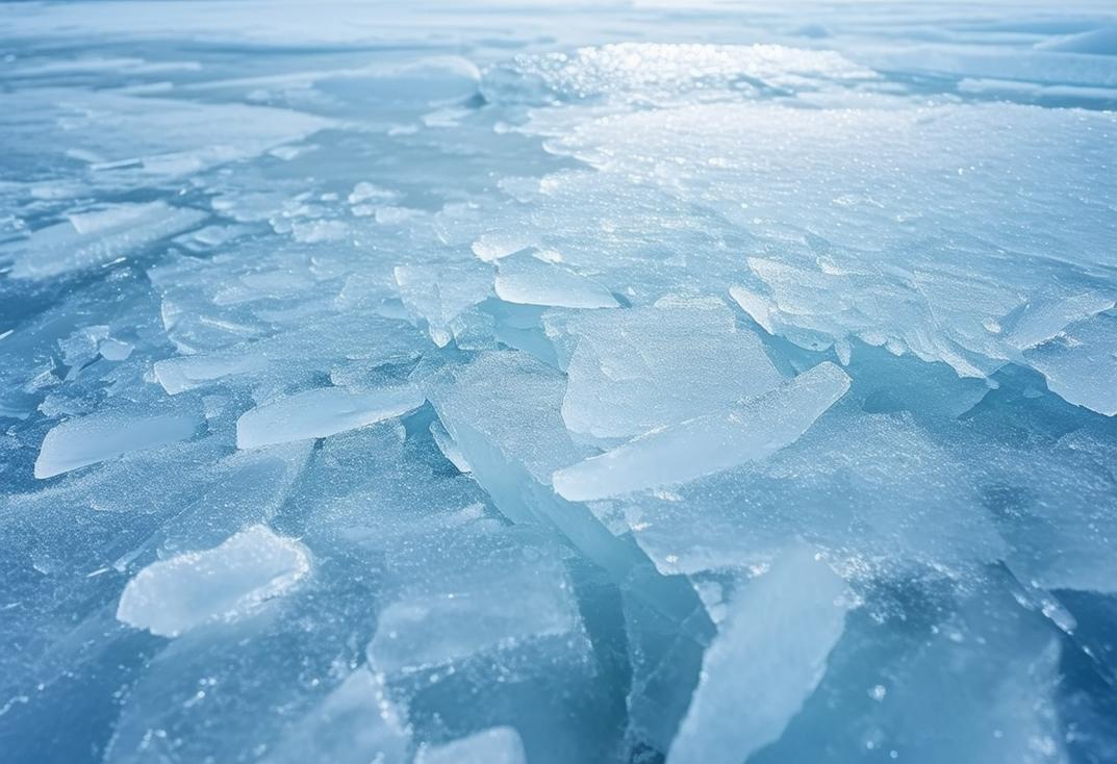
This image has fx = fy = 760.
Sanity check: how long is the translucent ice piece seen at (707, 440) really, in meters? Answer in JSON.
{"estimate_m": 0.420}
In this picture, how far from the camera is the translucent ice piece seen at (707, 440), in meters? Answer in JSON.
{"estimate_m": 1.035}
